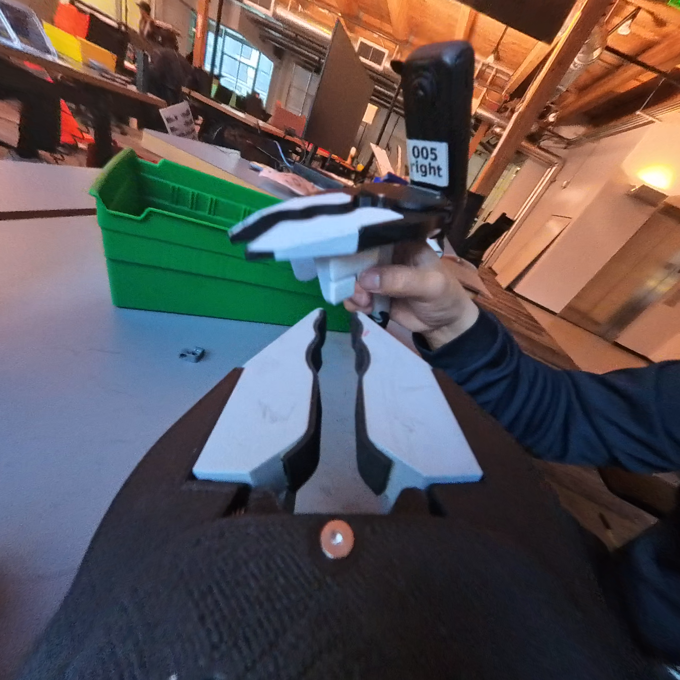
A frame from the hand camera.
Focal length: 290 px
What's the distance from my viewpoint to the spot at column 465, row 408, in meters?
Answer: 0.081
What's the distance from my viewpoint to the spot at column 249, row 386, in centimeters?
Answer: 8.7
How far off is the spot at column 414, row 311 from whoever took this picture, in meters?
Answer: 0.259
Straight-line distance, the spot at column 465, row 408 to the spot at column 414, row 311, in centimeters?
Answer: 18.7
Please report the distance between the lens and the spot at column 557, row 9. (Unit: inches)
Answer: 100.6
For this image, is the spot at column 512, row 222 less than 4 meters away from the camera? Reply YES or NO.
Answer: YES
